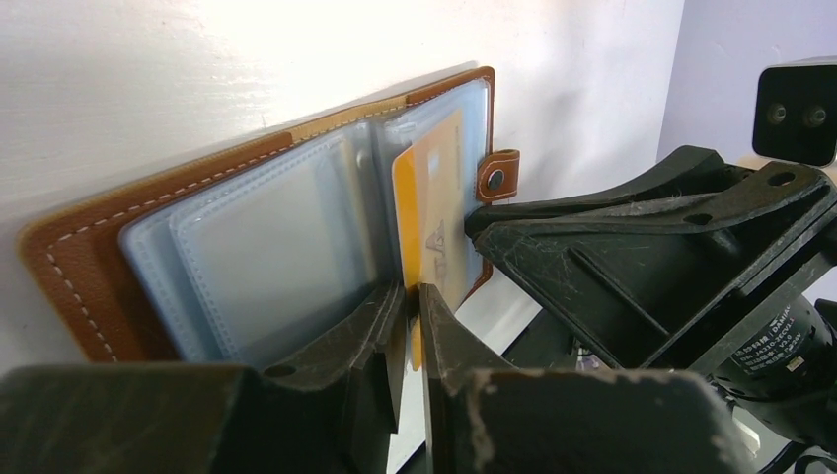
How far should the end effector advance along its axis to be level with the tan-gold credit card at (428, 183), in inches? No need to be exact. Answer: 1 inch more.
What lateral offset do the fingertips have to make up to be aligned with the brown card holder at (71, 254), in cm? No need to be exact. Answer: Just about 6 centimeters left.
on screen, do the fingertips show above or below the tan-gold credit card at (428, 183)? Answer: In the camera image, the fingertips are below the tan-gold credit card at (428, 183).
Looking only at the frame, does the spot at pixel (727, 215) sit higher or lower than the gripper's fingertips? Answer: The spot at pixel (727, 215) is higher in the frame.
